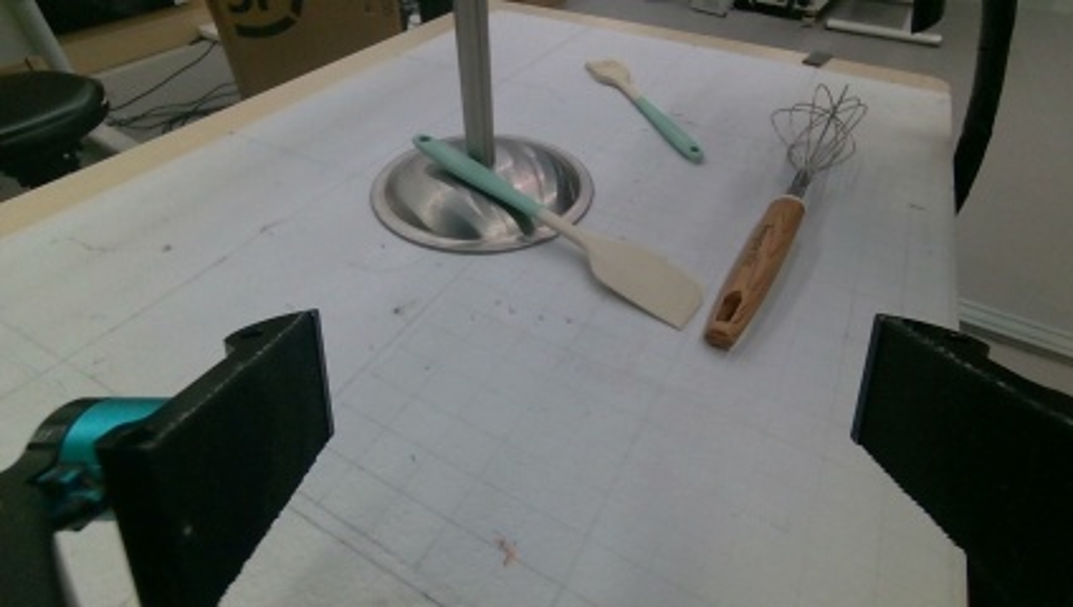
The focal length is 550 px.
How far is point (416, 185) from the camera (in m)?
0.365
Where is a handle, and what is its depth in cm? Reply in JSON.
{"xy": [762, 259], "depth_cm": 29.0}
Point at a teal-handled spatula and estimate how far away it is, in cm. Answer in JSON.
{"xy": [636, 271], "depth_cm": 30.4}
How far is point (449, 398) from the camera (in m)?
0.245
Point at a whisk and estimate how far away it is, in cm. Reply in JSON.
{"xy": [813, 125], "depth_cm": 46.1}
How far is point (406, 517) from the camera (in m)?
0.205
